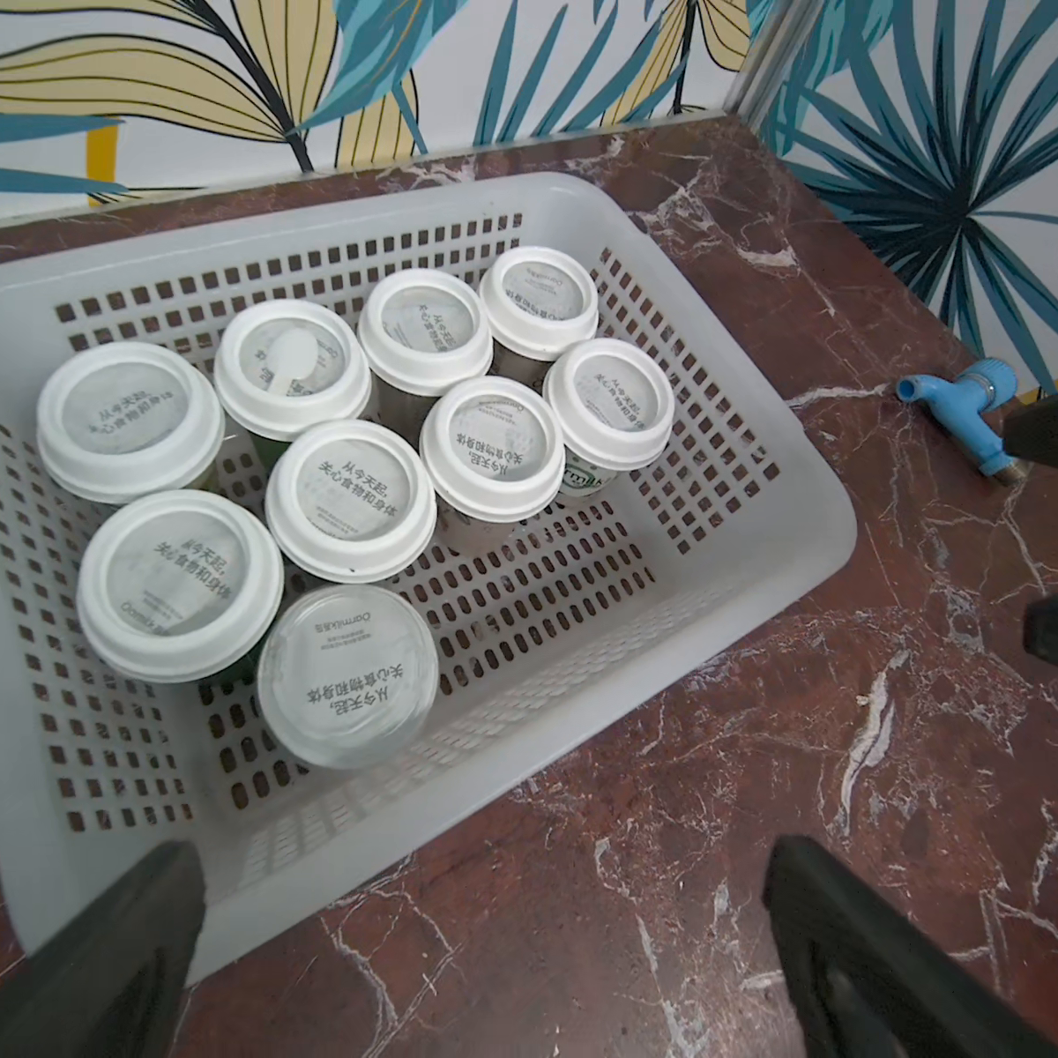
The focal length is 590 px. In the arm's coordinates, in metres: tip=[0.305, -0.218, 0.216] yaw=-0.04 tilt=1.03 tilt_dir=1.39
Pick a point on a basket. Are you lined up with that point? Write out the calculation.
Basket: at (818, 513)
Going straight down, the gripper lands at: (381, 891)
Gap right in the image ~ 0.186 m
Gap up in the image ~ 0.145 m
Image right, in the arm's axes = (cos(yaw), sin(yaw)) = (cos(-0.04), sin(-0.04)) = (0.999, -0.040)
Image up, in the arm's axes = (-sin(yaw), cos(yaw)) = (0.040, 0.999)
Move = gap right * image right + gap up * image up = 0.186 * (0.999, -0.040) + 0.145 * (0.040, 0.999) = (0.192, 0.137) m
Goal = tip + move = (0.305, -0.218) + (0.192, 0.137) = (0.497, -0.081) m
Distance to move = sqrt(0.192**2 + 0.137**2) = 0.236 m
Lined up (within 0.02 m)? 0.236 >= 0.02, so no
